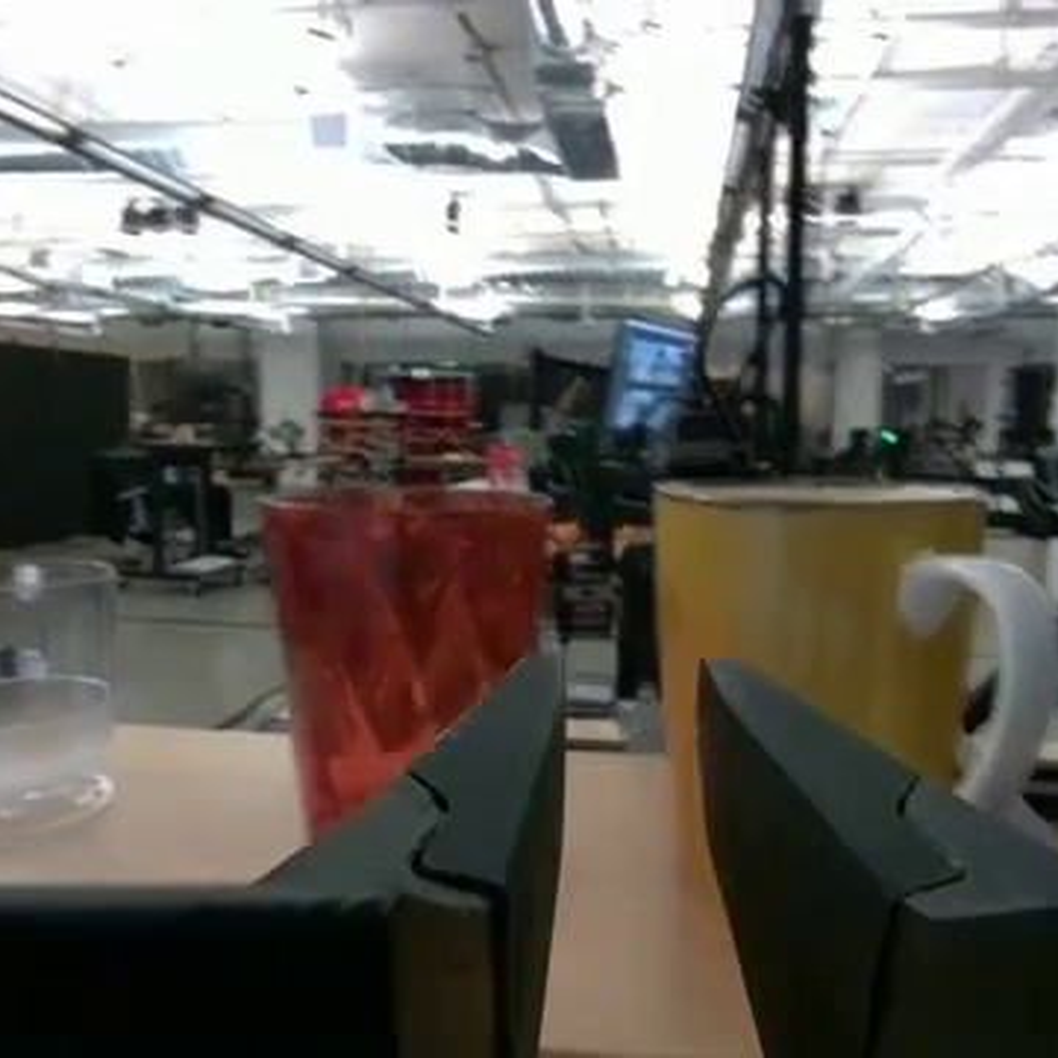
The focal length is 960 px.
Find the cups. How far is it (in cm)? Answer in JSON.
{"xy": [398, 636], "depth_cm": 26.6}
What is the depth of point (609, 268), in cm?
520.5
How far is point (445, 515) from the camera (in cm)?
26.3
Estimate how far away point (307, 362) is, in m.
5.38
